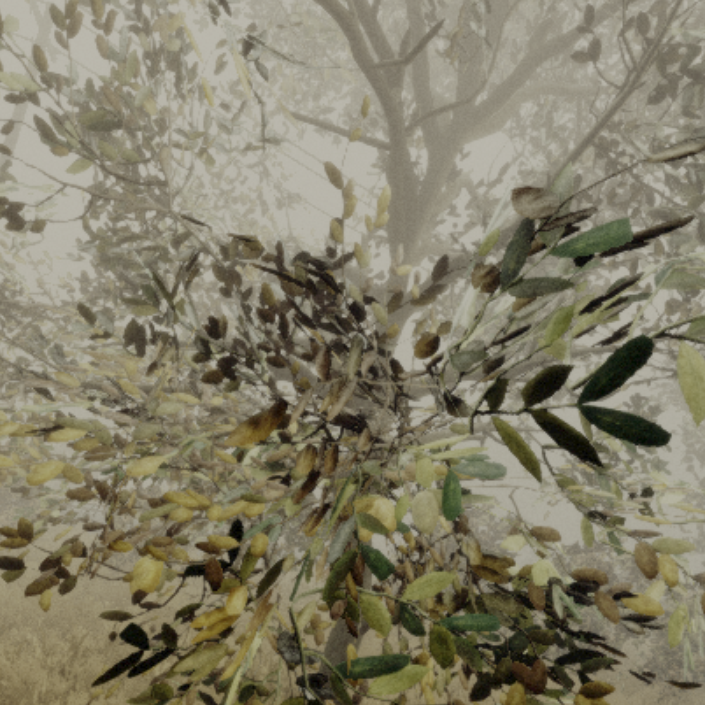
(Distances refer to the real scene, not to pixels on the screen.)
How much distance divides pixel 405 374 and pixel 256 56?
83.8 inches

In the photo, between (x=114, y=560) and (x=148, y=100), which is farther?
(x=114, y=560)

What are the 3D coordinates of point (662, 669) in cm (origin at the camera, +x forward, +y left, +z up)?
(1218, -728, -744)

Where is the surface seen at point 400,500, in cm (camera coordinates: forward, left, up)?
(158, -14, -44)

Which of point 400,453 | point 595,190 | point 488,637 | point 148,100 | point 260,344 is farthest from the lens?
point 595,190

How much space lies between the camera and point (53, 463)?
248 centimetres

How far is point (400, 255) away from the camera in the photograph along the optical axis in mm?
2917

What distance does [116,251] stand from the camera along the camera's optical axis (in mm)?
5150

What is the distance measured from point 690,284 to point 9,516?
15865 mm

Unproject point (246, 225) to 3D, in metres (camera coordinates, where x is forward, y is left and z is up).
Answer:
(9.73, 1.75, 2.04)

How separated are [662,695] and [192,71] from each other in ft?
41.2

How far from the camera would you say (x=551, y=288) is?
1.15 metres

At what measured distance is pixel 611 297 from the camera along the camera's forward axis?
1596 mm

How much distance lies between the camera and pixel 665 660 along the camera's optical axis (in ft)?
35.8

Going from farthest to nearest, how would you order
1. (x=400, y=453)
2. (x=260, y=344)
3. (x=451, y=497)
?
(x=260, y=344) > (x=400, y=453) > (x=451, y=497)

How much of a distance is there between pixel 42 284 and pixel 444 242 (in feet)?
20.4

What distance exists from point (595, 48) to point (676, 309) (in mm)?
2977

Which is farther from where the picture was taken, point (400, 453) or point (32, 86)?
point (32, 86)

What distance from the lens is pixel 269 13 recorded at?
11494mm

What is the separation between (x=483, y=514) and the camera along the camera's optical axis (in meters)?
14.8

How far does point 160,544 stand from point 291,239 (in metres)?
8.78

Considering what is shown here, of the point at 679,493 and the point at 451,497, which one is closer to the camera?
the point at 451,497

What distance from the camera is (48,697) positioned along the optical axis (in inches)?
196
